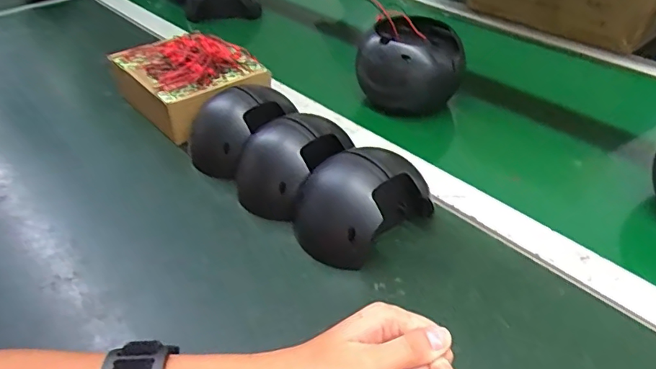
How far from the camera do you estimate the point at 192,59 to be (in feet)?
1.896

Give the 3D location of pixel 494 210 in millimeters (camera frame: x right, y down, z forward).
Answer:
(160, 25, 493)

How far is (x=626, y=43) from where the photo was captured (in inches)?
30.40

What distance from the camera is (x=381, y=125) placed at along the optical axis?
2.201 feet

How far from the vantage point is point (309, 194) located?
0.461 m

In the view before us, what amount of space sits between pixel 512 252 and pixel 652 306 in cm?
11.0

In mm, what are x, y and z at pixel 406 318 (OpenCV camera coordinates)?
(47, 80, 307)

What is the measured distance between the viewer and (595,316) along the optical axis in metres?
0.390

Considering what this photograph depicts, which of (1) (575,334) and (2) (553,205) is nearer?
(1) (575,334)

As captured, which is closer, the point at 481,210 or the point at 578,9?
the point at 481,210

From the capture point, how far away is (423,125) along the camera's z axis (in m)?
0.668

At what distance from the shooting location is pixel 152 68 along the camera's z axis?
1.963 feet

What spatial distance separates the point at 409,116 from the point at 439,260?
26.4 centimetres

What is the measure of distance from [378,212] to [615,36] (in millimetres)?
584

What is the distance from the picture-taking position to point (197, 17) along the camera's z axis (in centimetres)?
85.5

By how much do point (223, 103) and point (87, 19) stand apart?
18.80 inches

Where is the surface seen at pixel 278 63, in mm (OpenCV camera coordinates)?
(-95, -234, 991)

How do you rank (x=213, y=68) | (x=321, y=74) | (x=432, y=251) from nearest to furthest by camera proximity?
(x=432, y=251)
(x=213, y=68)
(x=321, y=74)

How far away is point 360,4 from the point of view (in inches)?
52.91

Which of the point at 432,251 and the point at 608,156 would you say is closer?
the point at 432,251

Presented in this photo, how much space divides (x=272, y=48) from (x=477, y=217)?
614 millimetres

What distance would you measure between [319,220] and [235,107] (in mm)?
166

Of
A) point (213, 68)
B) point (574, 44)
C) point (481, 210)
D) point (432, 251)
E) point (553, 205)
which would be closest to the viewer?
point (432, 251)
